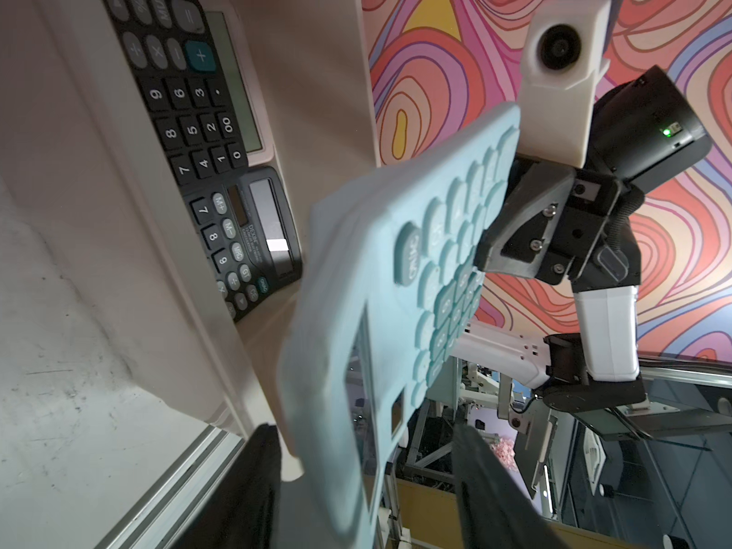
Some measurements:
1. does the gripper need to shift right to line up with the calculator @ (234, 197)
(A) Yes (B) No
B
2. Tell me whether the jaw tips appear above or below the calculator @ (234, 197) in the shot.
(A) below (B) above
A
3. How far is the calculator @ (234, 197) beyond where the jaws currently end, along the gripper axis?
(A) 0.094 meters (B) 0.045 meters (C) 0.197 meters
C
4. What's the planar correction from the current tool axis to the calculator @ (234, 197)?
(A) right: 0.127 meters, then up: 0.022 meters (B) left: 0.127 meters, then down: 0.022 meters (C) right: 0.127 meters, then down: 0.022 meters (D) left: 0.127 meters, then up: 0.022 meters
D
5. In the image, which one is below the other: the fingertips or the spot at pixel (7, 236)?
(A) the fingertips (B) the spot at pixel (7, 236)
A
